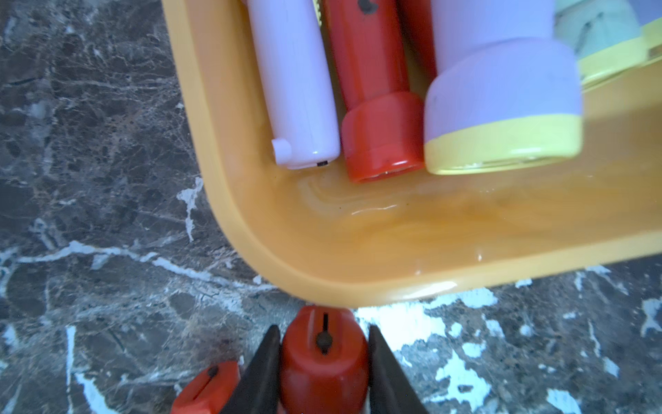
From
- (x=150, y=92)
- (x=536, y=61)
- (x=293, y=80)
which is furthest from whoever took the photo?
(x=150, y=92)

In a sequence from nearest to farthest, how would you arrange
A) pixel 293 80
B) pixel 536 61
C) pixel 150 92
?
pixel 536 61 < pixel 293 80 < pixel 150 92

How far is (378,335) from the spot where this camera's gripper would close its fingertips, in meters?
0.023

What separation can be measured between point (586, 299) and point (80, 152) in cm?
34.1

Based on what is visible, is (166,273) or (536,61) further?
(166,273)

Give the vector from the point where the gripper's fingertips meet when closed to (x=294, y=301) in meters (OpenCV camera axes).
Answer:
(-0.019, 0.008, 0.056)

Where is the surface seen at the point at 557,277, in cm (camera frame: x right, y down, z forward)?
(15.4, 4.4, 15.3)

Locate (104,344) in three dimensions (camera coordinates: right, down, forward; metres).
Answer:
(-0.143, 0.085, 0.151)

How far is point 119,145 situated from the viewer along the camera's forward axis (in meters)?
0.148

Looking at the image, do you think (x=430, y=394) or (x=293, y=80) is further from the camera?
(x=430, y=394)

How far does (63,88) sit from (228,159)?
15.6cm

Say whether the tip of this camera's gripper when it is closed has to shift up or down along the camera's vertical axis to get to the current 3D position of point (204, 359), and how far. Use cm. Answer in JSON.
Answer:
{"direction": "down", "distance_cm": 4.4}

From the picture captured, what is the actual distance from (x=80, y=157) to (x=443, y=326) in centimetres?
25.6

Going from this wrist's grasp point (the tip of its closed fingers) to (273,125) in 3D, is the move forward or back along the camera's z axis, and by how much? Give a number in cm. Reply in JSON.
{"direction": "forward", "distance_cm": 2.5}

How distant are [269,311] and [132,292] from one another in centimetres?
8.9

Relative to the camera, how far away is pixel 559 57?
0.069 meters

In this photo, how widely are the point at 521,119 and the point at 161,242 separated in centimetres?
18.7

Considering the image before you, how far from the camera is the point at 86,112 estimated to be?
14.7 cm

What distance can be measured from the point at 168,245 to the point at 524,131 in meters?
0.184

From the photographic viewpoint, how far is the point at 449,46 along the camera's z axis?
8.3cm

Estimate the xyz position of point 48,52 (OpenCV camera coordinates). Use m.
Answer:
(-0.173, -0.090, 0.146)

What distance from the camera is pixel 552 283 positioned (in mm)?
153

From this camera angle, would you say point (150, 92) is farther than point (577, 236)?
Yes

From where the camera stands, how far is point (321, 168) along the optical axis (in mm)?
147

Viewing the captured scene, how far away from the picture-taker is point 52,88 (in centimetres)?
14.7

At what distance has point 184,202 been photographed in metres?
0.149

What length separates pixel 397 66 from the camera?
0.112 m
